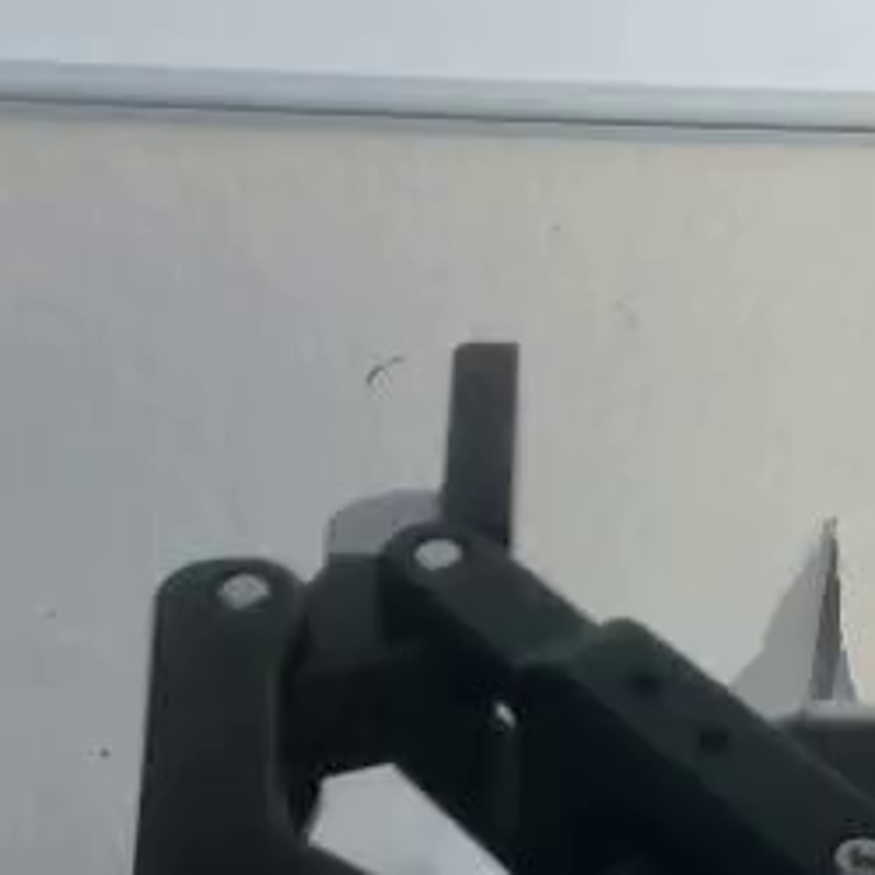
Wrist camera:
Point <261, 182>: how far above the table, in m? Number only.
0.000
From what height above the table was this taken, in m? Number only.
0.509
